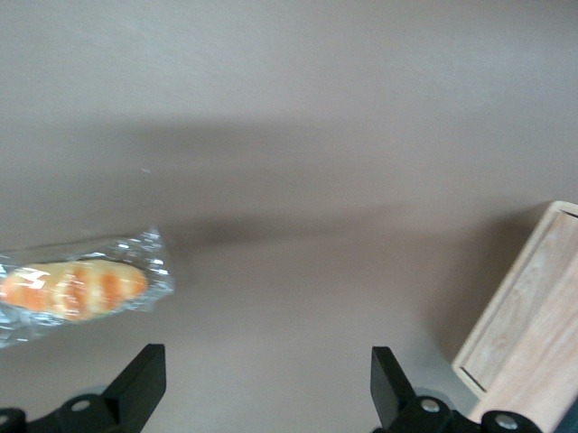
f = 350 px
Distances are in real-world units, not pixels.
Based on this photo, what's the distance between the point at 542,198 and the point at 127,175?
~59.2 cm
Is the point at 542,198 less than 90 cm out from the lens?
Yep
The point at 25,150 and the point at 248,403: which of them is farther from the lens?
The point at 248,403 is further away.
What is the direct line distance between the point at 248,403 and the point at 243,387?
Straight line: 3.4 cm.
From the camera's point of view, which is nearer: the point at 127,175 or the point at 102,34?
The point at 102,34.
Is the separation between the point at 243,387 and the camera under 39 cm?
Nope
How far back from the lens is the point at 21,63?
Maybe 29.7 cm.
